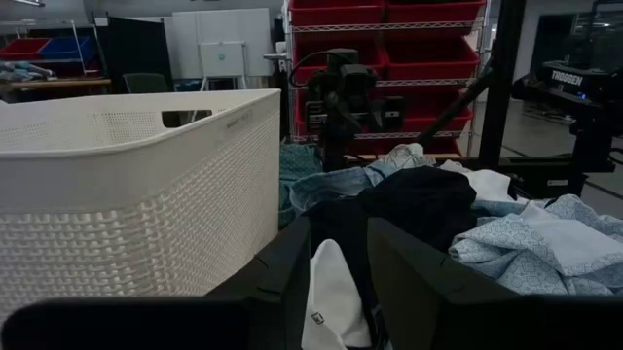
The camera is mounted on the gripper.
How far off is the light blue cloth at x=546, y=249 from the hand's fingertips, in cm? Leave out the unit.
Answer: 19.2
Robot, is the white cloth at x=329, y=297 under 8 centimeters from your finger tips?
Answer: no
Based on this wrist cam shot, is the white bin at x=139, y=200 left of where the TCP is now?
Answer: yes
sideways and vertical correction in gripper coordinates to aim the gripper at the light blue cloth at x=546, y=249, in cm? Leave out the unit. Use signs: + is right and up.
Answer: (15.4, -6.7)
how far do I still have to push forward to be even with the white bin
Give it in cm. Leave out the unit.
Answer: 3.0
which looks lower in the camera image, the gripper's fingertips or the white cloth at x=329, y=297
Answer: the white cloth at x=329, y=297
